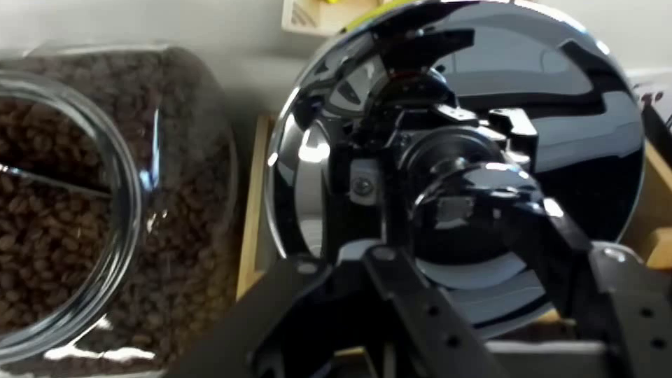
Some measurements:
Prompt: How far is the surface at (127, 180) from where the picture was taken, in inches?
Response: 9.6 inches

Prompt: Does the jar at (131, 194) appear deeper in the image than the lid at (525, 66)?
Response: yes

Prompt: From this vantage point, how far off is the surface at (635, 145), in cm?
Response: 17.1 centimeters

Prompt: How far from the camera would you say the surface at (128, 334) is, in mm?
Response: 273 millimeters

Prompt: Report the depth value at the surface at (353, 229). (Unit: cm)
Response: 17.7 centimeters

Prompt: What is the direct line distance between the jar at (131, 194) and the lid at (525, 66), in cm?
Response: 18.2 centimeters

